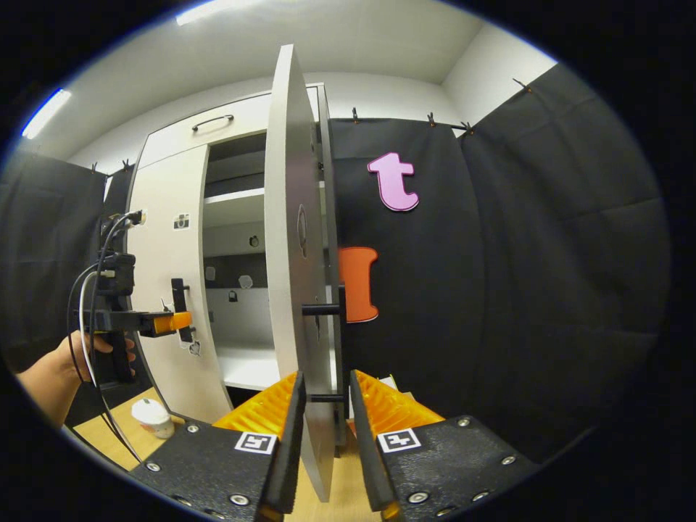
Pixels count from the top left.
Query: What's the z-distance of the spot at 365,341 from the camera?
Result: 78.8 centimetres
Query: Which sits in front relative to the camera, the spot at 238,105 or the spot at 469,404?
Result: the spot at 238,105
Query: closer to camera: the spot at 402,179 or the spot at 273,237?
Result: the spot at 273,237
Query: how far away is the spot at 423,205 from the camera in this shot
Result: 84.3 centimetres
